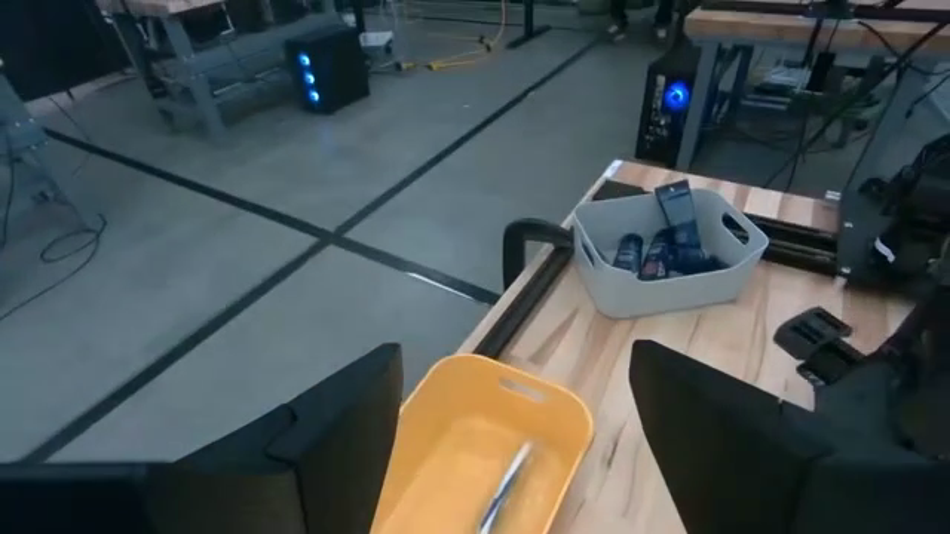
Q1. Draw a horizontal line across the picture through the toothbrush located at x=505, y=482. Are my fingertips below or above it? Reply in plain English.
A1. In the picture, the fingertips are above the toothbrush located at x=505, y=482.

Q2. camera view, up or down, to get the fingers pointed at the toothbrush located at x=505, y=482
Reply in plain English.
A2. The gripper should go down.

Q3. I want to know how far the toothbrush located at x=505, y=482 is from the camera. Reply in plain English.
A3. About 412 mm.

